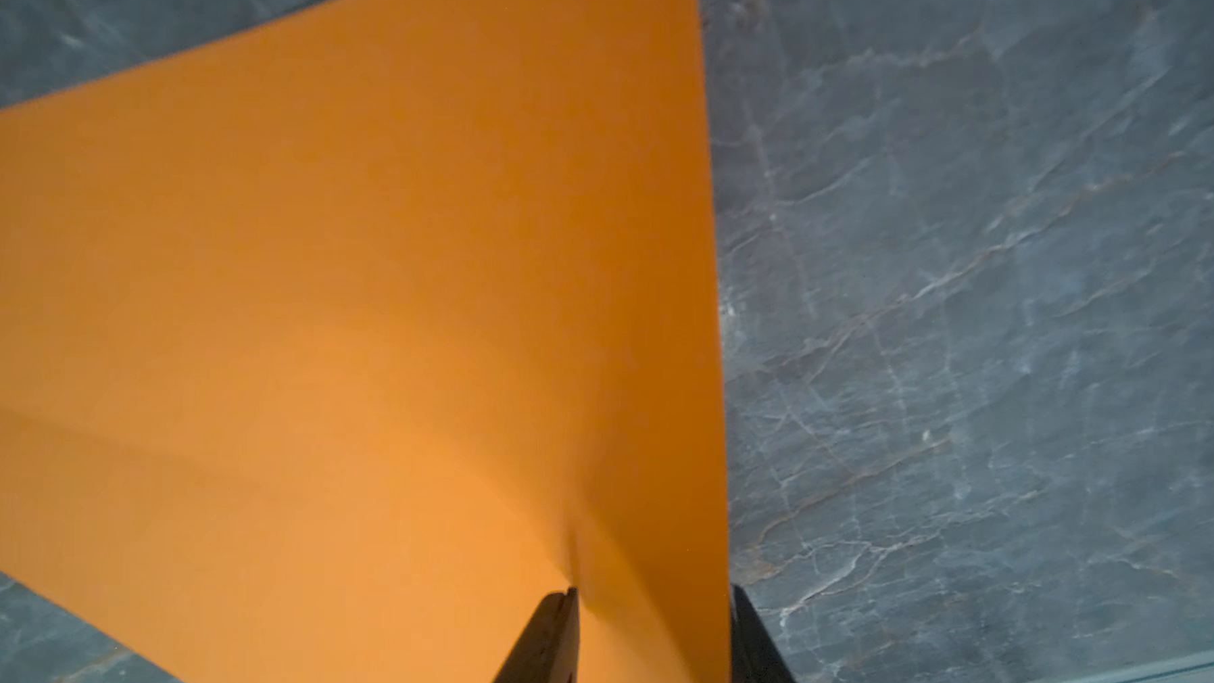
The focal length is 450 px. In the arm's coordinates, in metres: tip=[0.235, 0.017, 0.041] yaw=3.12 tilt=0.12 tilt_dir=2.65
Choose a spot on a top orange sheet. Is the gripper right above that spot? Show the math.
Top orange sheet: pixel (362, 349)
Spot straight below the gripper: (628, 511)
Offset right in the picture ≈ -0.053 m
Offset up in the picture ≈ 0.050 m
Picture right, in the arm's axes = (cos(yaw), sin(yaw)) = (cos(3.12), sin(3.12)) = (-1.000, 0.022)
Picture up, in the arm's axes = (-sin(yaw), cos(yaw)) = (-0.022, -1.000)
Move = offset right × picture right + offset up × picture up = -0.053 × (-1.000, 0.022) + 0.050 × (-0.022, -1.000) = (0.052, -0.051) m
Target = tip + move = (0.235, 0.017) + (0.052, -0.051) = (0.287, -0.034) m
Distance to move = √(0.052² + (-0.051)²) = 0.073 m
Lined up (within 0.02 m)? 0.073 ≥ 0.02, so no
